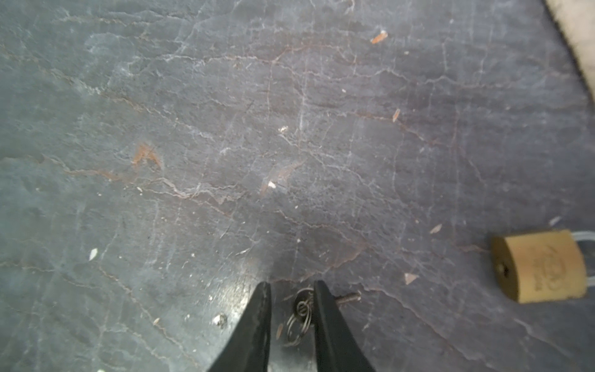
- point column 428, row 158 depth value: 10.0 cm.
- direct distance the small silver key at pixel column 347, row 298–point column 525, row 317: 7.5 cm.
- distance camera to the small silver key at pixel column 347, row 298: 9.9 cm.
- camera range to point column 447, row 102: 10.1 cm.
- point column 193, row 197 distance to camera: 11.2 cm.
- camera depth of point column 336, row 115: 10.7 cm.
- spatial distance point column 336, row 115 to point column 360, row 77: 2.2 cm.
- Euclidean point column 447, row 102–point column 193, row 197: 13.6 cm.
